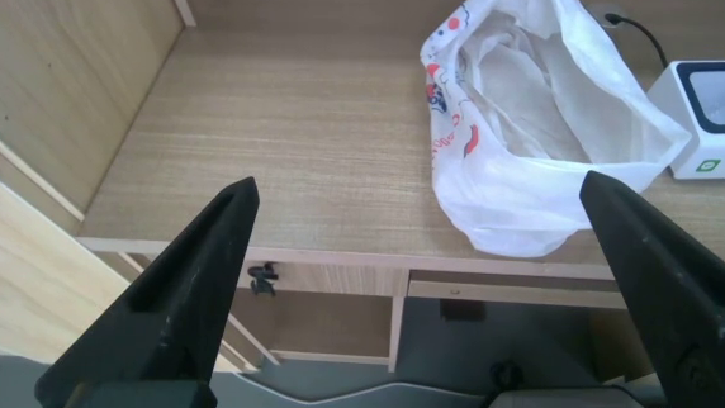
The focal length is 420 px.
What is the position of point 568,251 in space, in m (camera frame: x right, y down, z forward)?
(0.187, 0.043, 0.368)

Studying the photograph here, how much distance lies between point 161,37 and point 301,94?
0.621ft

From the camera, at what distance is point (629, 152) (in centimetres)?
36.2

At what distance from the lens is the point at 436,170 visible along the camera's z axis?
0.368 meters

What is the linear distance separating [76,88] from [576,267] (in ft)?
1.578

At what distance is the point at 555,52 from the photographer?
473mm

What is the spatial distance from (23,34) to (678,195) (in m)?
0.599

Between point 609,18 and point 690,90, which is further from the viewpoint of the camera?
point 609,18

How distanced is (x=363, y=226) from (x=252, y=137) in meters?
0.161

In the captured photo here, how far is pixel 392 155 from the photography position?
1.422 feet

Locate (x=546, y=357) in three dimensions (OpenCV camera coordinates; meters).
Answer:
(0.446, 0.372, 0.980)

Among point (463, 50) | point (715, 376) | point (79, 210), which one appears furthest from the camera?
point (463, 50)

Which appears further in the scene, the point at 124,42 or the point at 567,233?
the point at 124,42

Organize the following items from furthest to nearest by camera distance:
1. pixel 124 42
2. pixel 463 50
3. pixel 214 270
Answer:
pixel 463 50 → pixel 124 42 → pixel 214 270

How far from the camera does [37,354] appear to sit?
0.900 meters

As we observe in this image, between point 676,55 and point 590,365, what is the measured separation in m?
0.742

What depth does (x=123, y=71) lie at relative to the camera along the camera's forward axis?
1.470 ft

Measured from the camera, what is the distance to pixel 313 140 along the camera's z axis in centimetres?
44.6

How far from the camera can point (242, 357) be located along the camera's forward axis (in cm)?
88.0

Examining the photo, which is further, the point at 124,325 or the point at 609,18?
the point at 609,18

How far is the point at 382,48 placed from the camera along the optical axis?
0.531m

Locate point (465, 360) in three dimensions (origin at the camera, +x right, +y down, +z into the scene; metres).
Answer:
(0.249, 0.376, 0.985)
